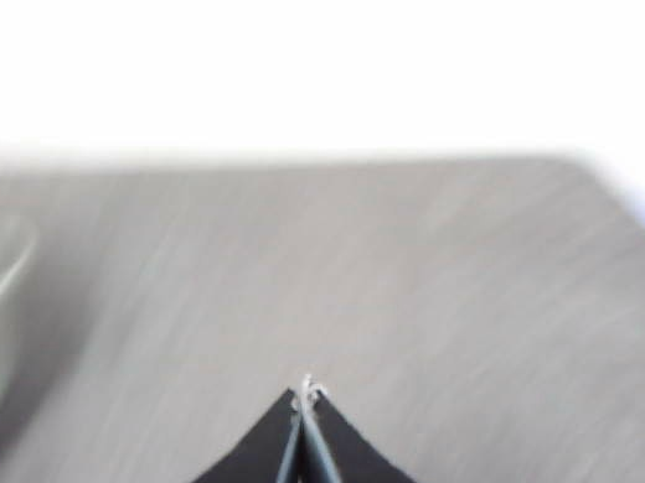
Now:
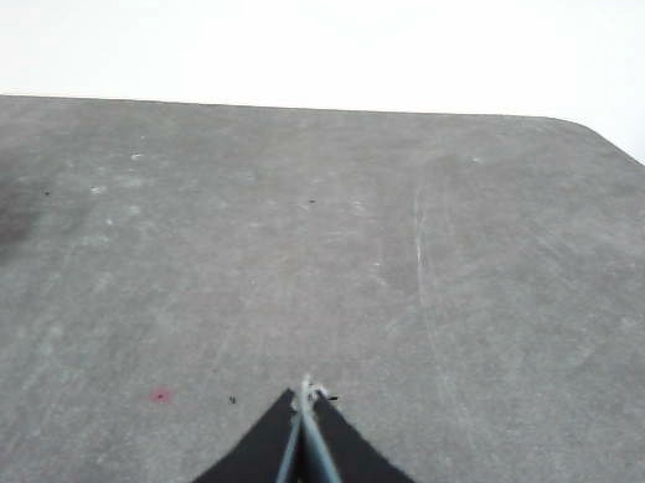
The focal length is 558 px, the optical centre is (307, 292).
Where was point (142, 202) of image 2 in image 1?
[186, 298]
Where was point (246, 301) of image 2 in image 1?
hidden
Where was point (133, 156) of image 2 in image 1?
[171, 236]
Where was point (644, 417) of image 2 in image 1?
out of view
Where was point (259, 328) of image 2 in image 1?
hidden
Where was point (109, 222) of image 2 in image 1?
[161, 326]
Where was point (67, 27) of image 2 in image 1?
[97, 97]
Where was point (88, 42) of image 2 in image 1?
[117, 109]
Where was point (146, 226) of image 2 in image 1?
[194, 328]
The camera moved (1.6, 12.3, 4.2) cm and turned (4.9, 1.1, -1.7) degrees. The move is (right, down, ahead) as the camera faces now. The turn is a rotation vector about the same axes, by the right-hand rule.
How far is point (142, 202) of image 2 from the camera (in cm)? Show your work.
Match in image 1: (186, 298)
Lens distortion: small
Corrected for the turn = (186, 298) rotated by (-4.9, -1.1, 1.7) degrees = (173, 342)
Parallax in y = 342 - 202 = 140 px
Pixels from centre = 342 - 292 = 50 px
Depth = (focal length * move down - pixels from centre * move ahead) / parallax = (558 * 12.3 - 50 * 4.2) / 140 = (6863.4 - 210) / 140 = 6653.4 / 140 = 47.5 cm
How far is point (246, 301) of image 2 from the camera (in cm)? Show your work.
Match in image 1: hidden, so can't triangulate
Estimated depth ~ 36.6 cm
